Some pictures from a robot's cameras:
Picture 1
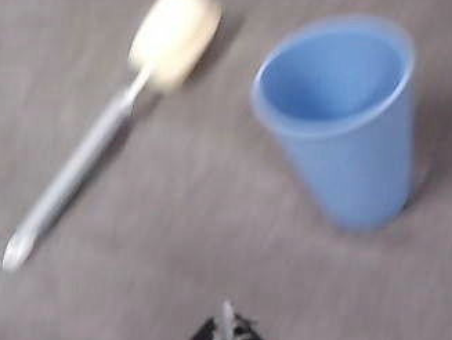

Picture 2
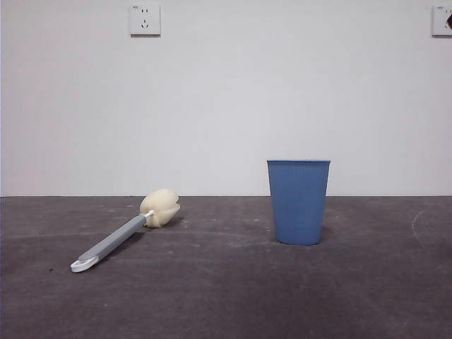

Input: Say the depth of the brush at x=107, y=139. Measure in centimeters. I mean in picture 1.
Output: 51.8
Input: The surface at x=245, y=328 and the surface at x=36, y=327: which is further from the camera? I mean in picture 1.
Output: surface at x=36, y=327
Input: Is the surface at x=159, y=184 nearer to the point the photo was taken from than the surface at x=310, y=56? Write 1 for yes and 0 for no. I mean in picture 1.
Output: 0
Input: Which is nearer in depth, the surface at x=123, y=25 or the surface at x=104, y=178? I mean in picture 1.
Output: surface at x=104, y=178
